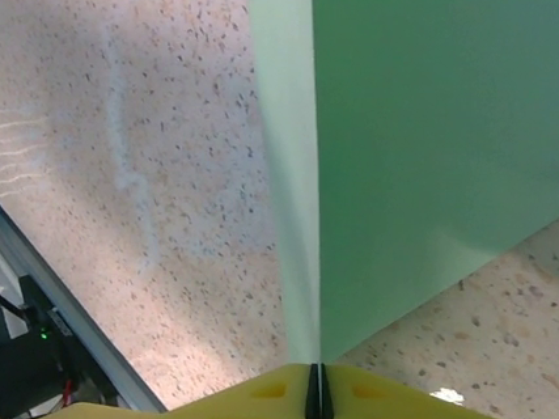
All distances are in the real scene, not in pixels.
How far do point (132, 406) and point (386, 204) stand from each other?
35.2 centimetres

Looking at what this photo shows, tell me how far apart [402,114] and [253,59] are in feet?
0.284

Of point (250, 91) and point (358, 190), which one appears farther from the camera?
point (250, 91)

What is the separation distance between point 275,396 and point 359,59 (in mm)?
51

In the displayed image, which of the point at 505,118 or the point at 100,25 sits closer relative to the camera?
the point at 505,118

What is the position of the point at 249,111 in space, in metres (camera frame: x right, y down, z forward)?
(-0.009, -0.031, 0.163)

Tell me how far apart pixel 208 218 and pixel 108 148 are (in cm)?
9.2

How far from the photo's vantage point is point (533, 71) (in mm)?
80

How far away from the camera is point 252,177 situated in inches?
6.81

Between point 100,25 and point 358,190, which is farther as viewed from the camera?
point 100,25

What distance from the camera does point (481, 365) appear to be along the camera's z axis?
122mm

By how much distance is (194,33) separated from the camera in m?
0.174

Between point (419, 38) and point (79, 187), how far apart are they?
28.8 centimetres

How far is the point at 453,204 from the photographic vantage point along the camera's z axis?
0.283ft

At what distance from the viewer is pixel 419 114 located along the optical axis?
7.7 centimetres

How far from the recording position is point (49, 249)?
0.435 meters

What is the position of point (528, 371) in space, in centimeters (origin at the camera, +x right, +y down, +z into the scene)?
(5.6, 3.6, 11.2)

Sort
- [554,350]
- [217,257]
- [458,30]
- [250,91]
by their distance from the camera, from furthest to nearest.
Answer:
[217,257] > [250,91] > [554,350] > [458,30]

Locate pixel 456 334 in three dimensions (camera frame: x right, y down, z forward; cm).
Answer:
(4.4, 3.1, 12.5)

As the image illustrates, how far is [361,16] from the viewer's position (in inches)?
2.70

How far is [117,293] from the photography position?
0.328 metres

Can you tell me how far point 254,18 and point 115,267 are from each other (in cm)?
21.1

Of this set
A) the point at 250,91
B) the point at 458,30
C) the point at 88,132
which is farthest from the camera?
the point at 88,132
